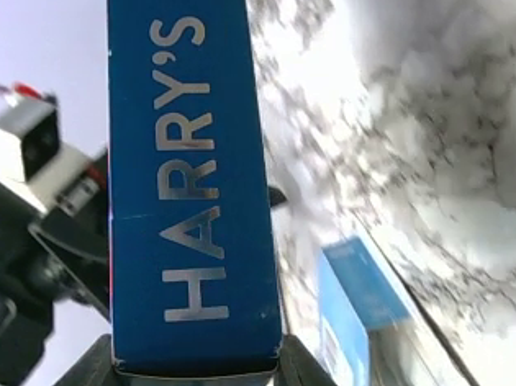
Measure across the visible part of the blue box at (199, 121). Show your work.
Actual size ~ 3.2 cm
Edge pixels: (111, 123), (260, 121)
Apparent size = sqrt((260 - 111)**2 + (123 - 121)**2) = 149 px
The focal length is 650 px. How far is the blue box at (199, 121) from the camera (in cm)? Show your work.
Distance = focal length * actual size / apparent size = 650 * 3.2 / 149 = 14.0 cm
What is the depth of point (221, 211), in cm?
13.4
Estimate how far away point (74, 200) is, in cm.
42.7
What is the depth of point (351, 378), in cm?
33.2
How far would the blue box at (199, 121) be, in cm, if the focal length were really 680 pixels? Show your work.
Distance = focal length * actual size / apparent size = 680 * 3.2 / 149 = 14.6 cm
